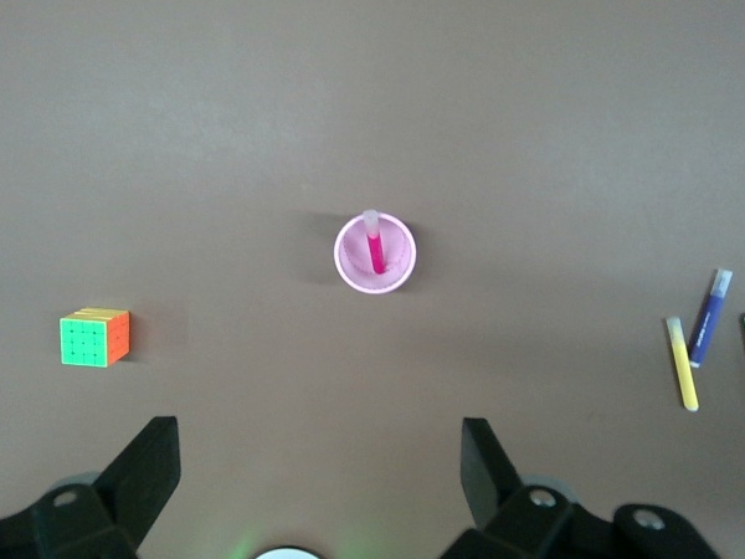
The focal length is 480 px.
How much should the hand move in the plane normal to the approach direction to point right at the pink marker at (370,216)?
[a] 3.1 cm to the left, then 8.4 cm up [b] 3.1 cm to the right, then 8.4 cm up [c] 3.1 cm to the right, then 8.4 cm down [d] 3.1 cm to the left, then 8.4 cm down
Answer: [b]
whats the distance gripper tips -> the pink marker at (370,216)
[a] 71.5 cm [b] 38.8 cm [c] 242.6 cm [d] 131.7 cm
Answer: [b]
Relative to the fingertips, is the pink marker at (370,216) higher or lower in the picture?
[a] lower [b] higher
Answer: [b]
